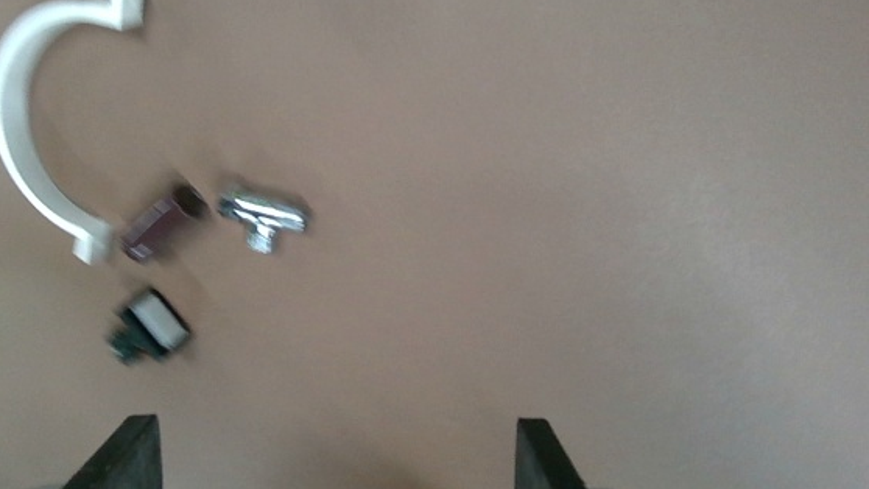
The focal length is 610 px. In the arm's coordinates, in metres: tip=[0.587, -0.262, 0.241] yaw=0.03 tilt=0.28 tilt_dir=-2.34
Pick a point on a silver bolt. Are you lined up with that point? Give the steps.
Silver bolt: pixel (265, 217)
Going straight down, the gripper lands at: (433, 215)
Gap right in the picture ≈ -0.111 m
Gap up in the picture ≈ -0.002 m
Picture right, in the arm's axes = (cos(yaw), sin(yaw)) = (cos(0.03), sin(0.03)) = (1.000, 0.030)
Picture up, in the arm's axes = (-sin(yaw), cos(yaw)) = (-0.030, 1.000)
Move = gap right × picture right + gap up × picture up = -0.111 × (1.000, 0.030) + (-0.002) × (-0.030, 1.000) = (-0.111, -0.005) m
New position = tip + move = (0.587, -0.262) + (-0.111, -0.005) = (0.476, -0.267) m
Distance to move = √((-0.111)² + (-0.005)²) = 0.111 m
Lined up (within 0.02 m)? 0.111 ≥ 0.02, so no
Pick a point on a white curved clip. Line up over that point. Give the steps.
White curved clip: pixel (10, 108)
Going straight down, the gripper lands at: (433, 215)
Gap right in the picture ≈ -0.301 m
Gap up in the picture ≈ 0.071 m
Picture right, in the arm's axes = (cos(yaw), sin(yaw)) = (cos(0.03), sin(0.03)) = (1.000, 0.030)
Picture up, in the arm's axes = (-sin(yaw), cos(yaw)) = (-0.030, 1.000)
Move = gap right × picture right + gap up × picture up = -0.301 × (1.000, 0.030) + 0.071 × (-0.030, 1.000) = (-0.303, 0.062) m
New position = tip + move = (0.587, -0.262) + (-0.303, 0.062) = (0.284, -0.200) m
Distance to move = √((-0.303)² + 0.062²) = 0.309 m
Lined up already (within 0.02 m)? 0.309 ≥ 0.02, so no
